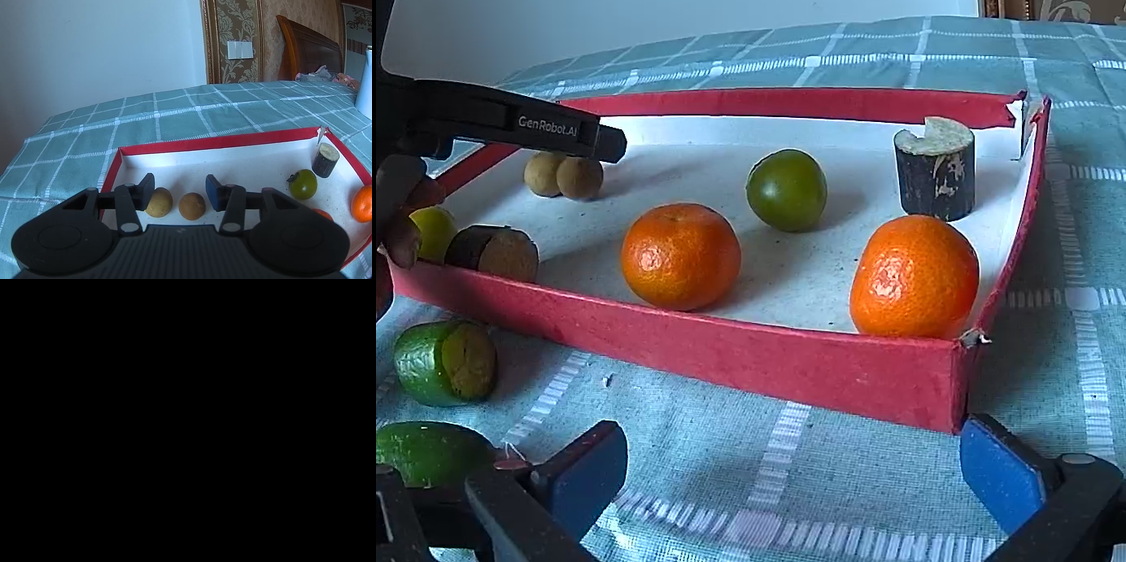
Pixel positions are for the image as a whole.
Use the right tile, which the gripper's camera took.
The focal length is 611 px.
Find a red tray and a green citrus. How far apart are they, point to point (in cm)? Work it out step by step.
Red tray: pixel (802, 361), depth ≈ 16.6 cm
Green citrus: pixel (786, 190), depth ≈ 25.2 cm
Difference across the image ≈ 6.0 cm
Depth difference = 25.2 − 16.6 = 8.6 cm
Straight-line distance = √(difference across the image² + depth difference²) = √(6.0² + 8.6²) = 10.5 cm
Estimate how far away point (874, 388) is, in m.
0.164
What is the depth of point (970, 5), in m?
0.802
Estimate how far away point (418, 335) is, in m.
0.193
